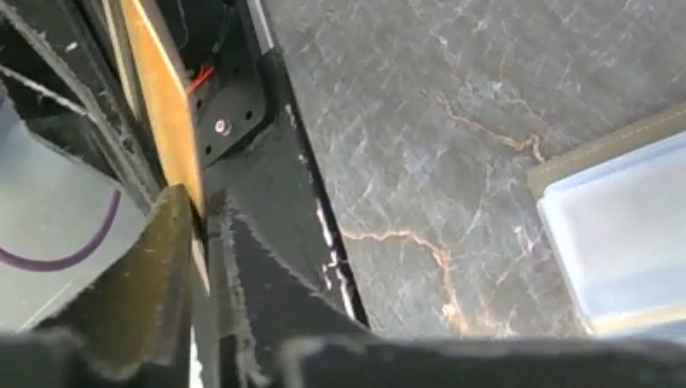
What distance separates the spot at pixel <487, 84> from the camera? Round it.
approx. 37 cm
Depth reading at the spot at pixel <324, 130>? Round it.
approx. 43 cm
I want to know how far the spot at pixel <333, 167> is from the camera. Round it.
approx. 42 cm
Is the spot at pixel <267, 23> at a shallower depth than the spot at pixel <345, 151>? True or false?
false
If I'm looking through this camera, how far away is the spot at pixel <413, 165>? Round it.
approx. 39 cm
